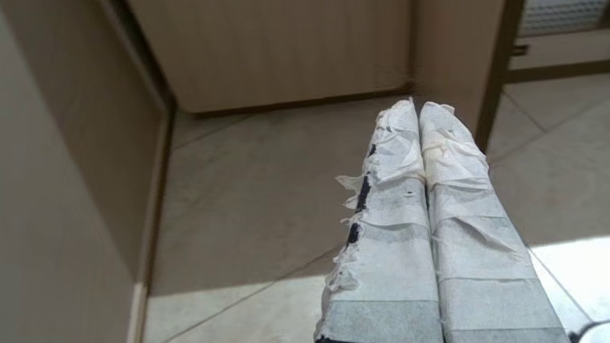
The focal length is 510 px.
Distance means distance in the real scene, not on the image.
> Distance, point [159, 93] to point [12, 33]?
15.9in
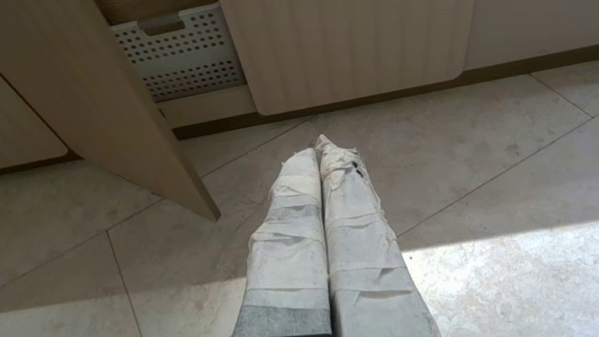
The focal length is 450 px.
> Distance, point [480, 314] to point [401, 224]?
7.5in
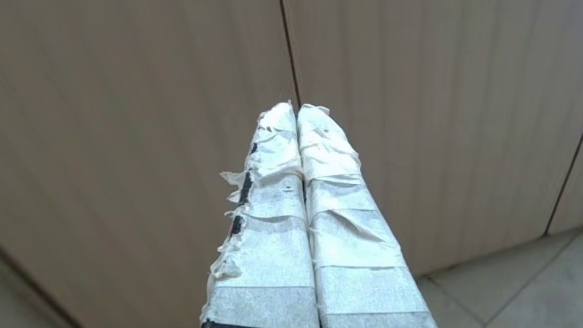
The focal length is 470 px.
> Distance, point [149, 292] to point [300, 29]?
18.9in
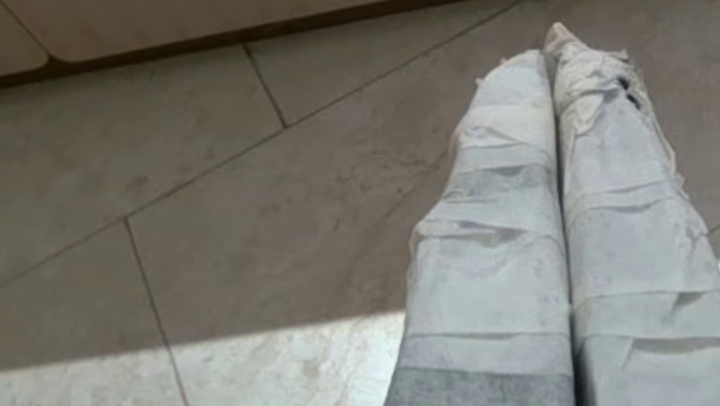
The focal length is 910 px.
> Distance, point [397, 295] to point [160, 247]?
10.0in
